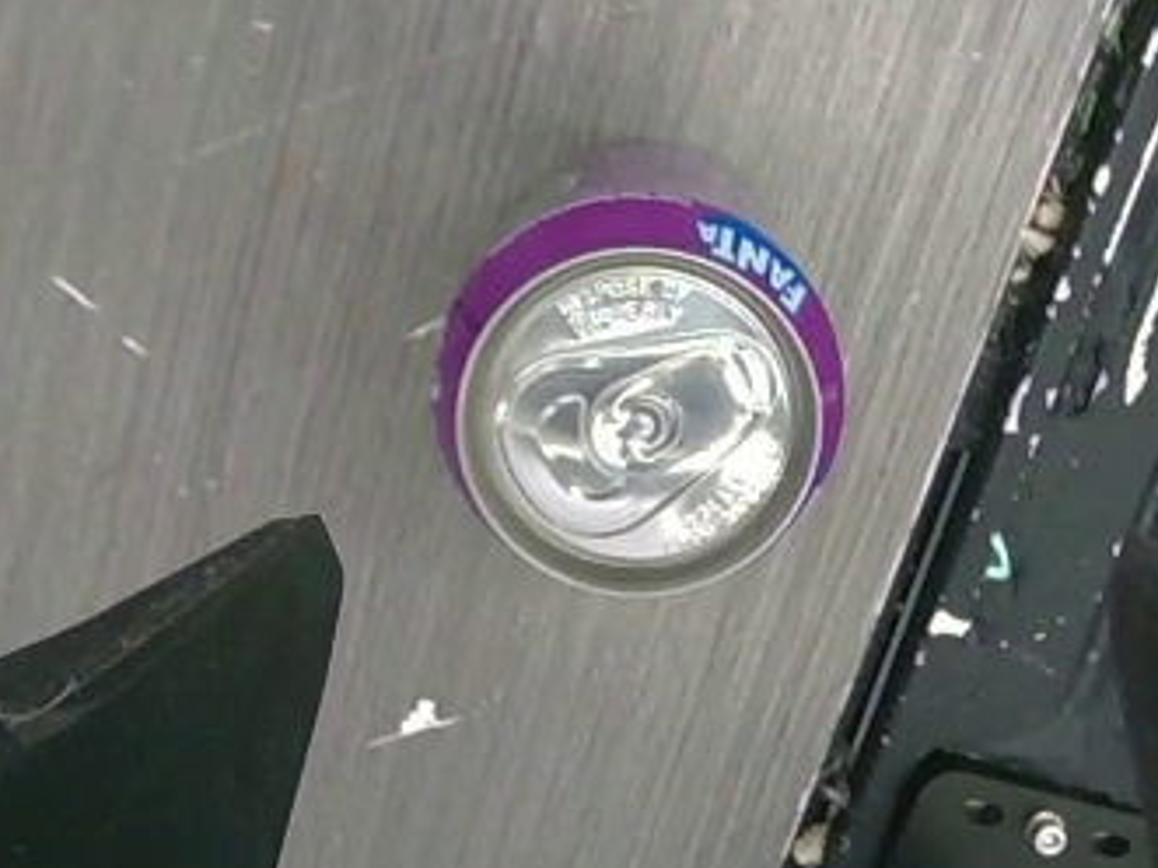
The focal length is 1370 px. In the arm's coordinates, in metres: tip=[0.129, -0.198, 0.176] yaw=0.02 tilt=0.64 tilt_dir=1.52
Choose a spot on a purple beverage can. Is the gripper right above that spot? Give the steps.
Purple beverage can: at (641, 411)
Spot straight below the gripper: (704, 415)
Error right in the picture ≈ -0.009 m
Error up in the picture ≈ 0.001 m
Picture right, in the arm's axes = (cos(yaw), sin(yaw)) = (cos(0.02), sin(0.02)) = (1.000, 0.020)
Picture up, in the arm's axes = (-sin(yaw), cos(yaw)) = (-0.020, 1.000)
Move = error right × picture right + error up × picture up = -0.009 × (1.000, 0.020) + 0.001 × (-0.020, 1.000) = (-0.009, 0.001) m
Target = tip + move = (0.129, -0.198) + (-0.009, 0.001) = (0.120, -0.197) m
Length of the move = √((-0.009)² + 0.001²) = 0.009 m
Lined up (within 0.02 m)? 0.009 < 0.02, so yes
